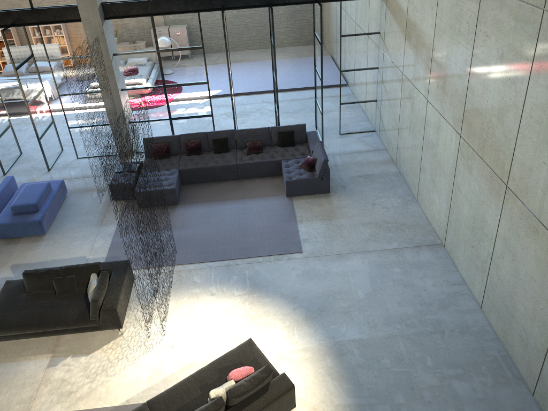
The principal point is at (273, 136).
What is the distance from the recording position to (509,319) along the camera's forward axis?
6.36 meters

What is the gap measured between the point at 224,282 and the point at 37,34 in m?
14.4

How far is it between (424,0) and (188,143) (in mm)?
5932

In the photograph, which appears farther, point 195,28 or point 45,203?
point 195,28

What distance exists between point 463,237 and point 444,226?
716mm

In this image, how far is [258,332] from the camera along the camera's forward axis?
278 inches

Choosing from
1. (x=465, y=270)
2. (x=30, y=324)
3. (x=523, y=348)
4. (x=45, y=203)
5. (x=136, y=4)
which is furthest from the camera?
(x=136, y=4)

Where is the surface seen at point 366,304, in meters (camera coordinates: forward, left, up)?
(7.42, -1.46, -2.64)

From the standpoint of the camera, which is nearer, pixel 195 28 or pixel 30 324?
pixel 30 324

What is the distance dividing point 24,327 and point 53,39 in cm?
641

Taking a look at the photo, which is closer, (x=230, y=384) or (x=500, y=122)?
(x=230, y=384)

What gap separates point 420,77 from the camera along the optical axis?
882 cm

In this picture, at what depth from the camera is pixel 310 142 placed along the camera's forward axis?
35.8ft

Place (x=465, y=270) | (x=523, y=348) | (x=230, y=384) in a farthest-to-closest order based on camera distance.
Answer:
(x=465, y=270)
(x=523, y=348)
(x=230, y=384)

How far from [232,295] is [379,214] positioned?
3398 millimetres

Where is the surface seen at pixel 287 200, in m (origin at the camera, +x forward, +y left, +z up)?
(9.94, -0.28, -1.36)

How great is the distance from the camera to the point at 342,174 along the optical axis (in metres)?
10.7

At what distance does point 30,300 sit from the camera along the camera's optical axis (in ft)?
24.1

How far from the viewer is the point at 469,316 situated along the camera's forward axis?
23.3 feet

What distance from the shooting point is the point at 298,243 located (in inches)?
344

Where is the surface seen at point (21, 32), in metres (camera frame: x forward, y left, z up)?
(10.83, 5.82, 2.40)

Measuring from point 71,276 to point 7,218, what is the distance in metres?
2.95

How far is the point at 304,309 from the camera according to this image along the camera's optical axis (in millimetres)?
7393
